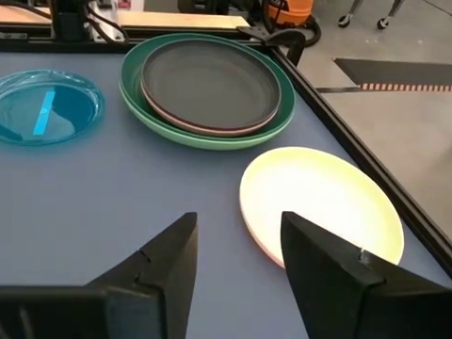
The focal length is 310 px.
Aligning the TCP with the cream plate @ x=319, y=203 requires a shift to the right.
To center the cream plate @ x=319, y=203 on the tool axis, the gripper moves 12cm right and 11cm down.
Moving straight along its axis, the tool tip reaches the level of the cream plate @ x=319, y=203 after 23cm.
